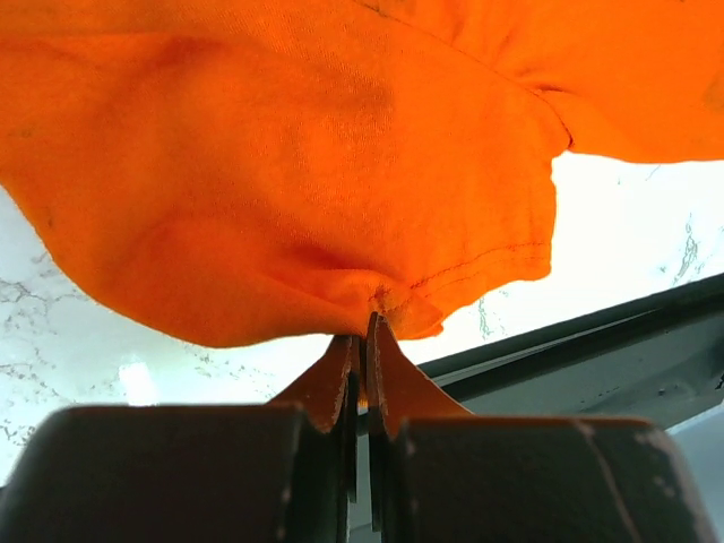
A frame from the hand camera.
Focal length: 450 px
**Which of the spot at (x=17, y=381) and the spot at (x=694, y=260) is at the greater distance from the camera? Answer in a sentence.**
The spot at (x=694, y=260) is more distant.

**Which of the orange shirt @ (x=283, y=169) and the spot at (x=688, y=258) is at the greater distance from the camera? Answer in a sentence.**
The spot at (x=688, y=258) is more distant.

**Which of the spot at (x=410, y=69) and the spot at (x=470, y=184) is at the greater distance from the camera? Answer in a sentence.**
The spot at (x=470, y=184) is more distant.

**Can you tell how far the spot at (x=399, y=85) is from the camera? Answer in a sentence.**
The camera is 13.3 centimetres from the spot at (x=399, y=85).

**Say the depth of the spot at (x=85, y=355). Answer in a sentence.**
Its depth is about 13.8 centimetres.

